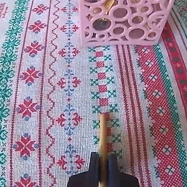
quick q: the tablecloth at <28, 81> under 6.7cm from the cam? nope
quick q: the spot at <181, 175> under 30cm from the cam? yep
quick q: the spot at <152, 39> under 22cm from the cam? yep
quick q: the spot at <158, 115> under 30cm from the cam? yep
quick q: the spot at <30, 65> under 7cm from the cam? nope
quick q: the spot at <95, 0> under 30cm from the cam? yep
